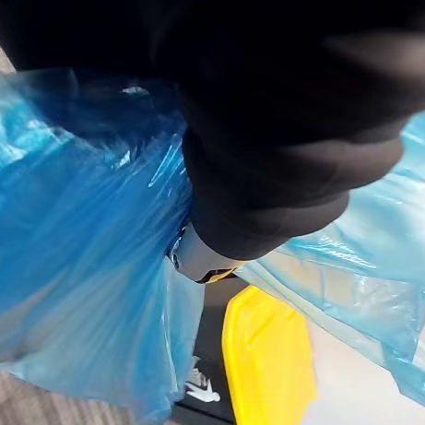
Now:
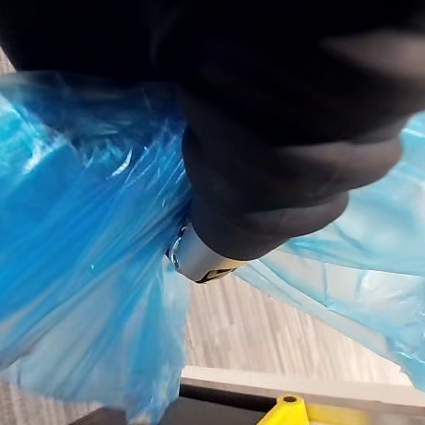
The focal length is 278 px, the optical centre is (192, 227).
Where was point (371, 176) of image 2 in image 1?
on the gripper
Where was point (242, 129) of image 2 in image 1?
on the gripper
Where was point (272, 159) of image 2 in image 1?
on the gripper
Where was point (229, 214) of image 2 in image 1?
on the gripper
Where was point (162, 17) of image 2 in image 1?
on the gripper
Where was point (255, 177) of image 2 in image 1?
on the gripper
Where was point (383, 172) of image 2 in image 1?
on the gripper
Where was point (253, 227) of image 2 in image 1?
on the gripper
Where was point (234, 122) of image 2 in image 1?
on the gripper
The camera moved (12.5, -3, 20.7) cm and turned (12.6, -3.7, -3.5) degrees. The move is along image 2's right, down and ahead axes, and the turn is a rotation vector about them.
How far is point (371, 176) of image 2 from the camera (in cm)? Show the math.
In image 1: it moves with the camera, so can't triangulate
Depth ≈ 7.7 cm
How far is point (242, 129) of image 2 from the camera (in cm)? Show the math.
In image 1: it moves with the camera, so can't triangulate
Depth ≈ 6.8 cm
